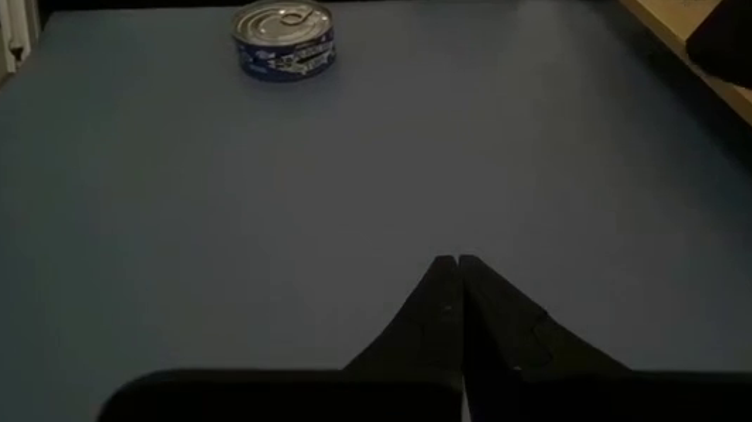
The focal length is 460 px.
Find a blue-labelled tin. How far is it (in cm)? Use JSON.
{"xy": [284, 24], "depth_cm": 37.7}
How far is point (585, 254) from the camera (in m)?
0.266
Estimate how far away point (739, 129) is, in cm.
35.2
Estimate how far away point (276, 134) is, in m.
0.329
